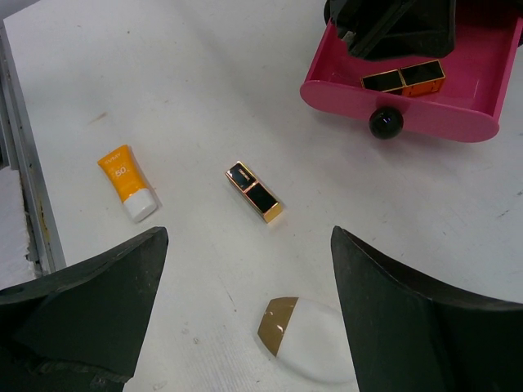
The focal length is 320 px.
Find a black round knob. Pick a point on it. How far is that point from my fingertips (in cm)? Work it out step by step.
Where the fingertips would meet: pixel (248, 236), depth ≈ 14.9 cm
Black round knob: pixel (386, 122), depth ≈ 28.7 cm
Ahead = object depth - fingertip depth = 28.7 - 14.9 = 13.8 cm
Right of the fingertips ≈ 11.8 cm
Down from the fingertips ≈ -8.7 cm
Total distance = √(ahead² + right² + down²) = √(13.8² + 11.8² + (-8.7)²) = 20.1 cm
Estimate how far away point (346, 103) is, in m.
0.31
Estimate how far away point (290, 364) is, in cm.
27.8
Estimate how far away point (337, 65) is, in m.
0.34
